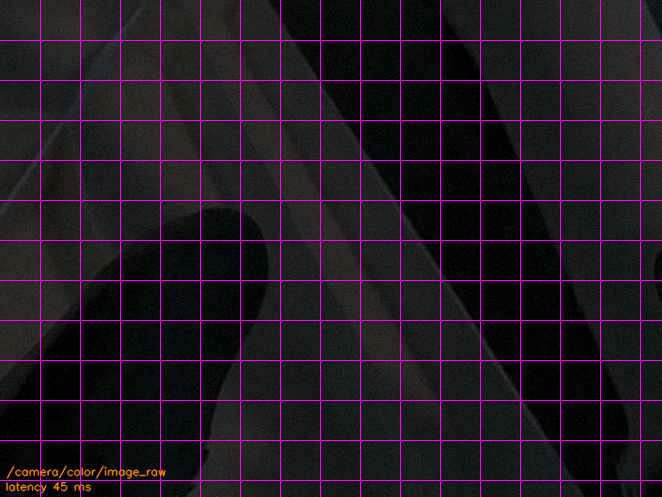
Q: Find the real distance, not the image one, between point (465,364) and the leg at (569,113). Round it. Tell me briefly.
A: That's roughly 6 in.
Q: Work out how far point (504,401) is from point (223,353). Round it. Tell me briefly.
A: Roughly 7 in in a straight line.
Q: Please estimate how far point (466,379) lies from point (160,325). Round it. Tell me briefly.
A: It's about 7 in.
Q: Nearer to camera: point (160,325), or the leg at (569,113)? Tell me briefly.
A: It looks like point (160,325) is nearer.
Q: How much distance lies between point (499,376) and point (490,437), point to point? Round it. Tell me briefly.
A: I'd say 1 in.
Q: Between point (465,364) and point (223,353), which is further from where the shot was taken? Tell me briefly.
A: It's point (465,364).
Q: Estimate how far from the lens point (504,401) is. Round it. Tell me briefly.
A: 10 in, roughly.
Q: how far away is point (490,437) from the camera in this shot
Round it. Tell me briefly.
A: Point (490,437) sits about 9 in away.
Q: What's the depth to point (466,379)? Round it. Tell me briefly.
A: Point (466,379) sits about 10 in away.
